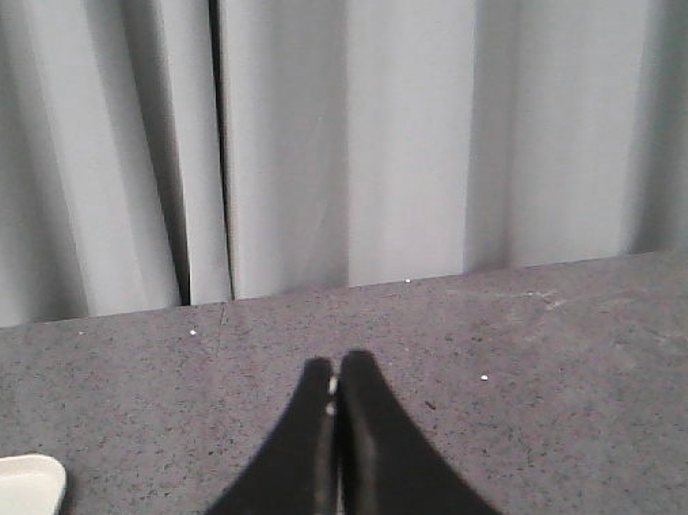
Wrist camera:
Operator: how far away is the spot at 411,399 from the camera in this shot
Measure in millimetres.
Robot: Approx. 519 mm.
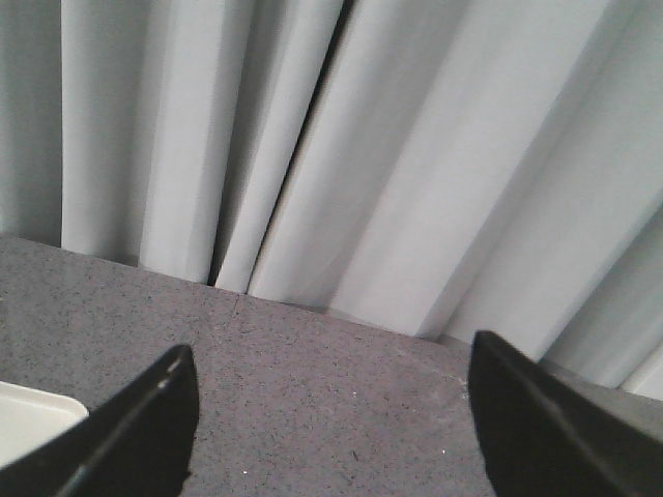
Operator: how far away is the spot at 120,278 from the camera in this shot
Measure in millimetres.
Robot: Approx. 639 mm.
